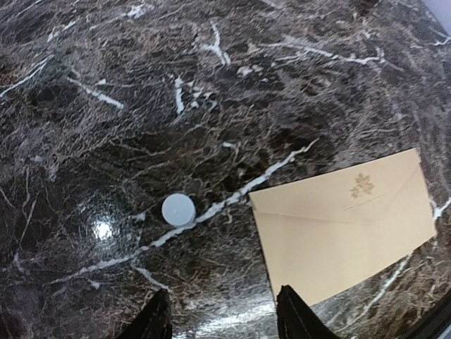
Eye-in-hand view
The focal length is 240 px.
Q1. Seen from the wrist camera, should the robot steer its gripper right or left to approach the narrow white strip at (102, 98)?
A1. left

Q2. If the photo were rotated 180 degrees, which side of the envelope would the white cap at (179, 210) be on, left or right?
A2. right

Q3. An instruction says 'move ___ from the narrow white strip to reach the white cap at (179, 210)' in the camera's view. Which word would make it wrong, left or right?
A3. left

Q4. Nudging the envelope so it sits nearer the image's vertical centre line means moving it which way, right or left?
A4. left

